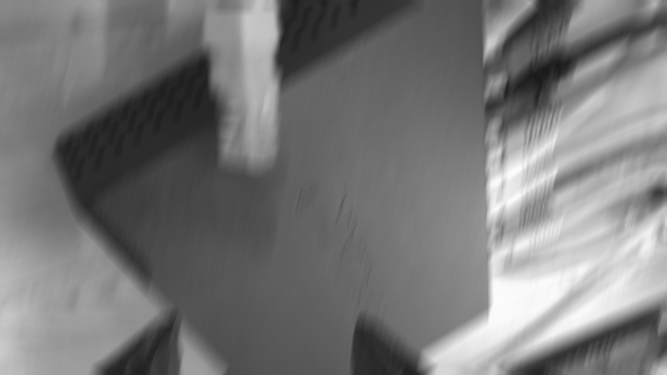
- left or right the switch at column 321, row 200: Right
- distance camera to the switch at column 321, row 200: 15 centimetres
